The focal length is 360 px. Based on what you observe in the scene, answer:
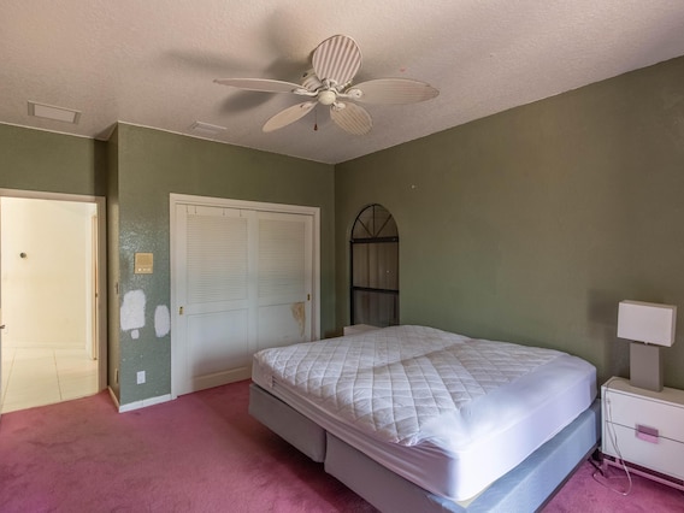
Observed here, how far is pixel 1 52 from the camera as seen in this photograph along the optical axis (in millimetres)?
2007

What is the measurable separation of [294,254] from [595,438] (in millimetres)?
3243

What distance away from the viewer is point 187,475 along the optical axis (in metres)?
2.27

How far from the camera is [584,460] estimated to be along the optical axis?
235 cm

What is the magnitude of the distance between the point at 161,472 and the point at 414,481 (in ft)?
5.50

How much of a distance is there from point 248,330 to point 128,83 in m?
2.65

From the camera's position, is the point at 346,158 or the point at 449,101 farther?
the point at 346,158

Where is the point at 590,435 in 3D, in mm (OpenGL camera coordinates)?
(1510, -1089, -2286)

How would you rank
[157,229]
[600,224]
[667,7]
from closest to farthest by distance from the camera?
1. [667,7]
2. [600,224]
3. [157,229]

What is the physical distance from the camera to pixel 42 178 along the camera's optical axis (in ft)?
10.5

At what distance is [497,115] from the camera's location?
3.13 meters

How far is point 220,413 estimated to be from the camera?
3157 mm

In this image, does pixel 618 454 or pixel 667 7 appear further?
pixel 618 454

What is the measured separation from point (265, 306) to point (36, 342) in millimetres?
3782

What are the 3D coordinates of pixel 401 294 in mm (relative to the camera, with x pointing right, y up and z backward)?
(634, -407, -3940)

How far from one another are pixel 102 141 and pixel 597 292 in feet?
14.8

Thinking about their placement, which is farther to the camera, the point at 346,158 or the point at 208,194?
the point at 346,158

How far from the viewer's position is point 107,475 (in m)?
2.25

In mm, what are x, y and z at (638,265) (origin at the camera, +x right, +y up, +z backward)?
(1930, -59, -2461)

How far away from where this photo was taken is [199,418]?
3.07 meters

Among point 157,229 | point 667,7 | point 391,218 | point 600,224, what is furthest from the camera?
point 391,218

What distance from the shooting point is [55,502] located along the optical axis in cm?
199

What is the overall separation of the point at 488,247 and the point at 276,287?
2366 millimetres
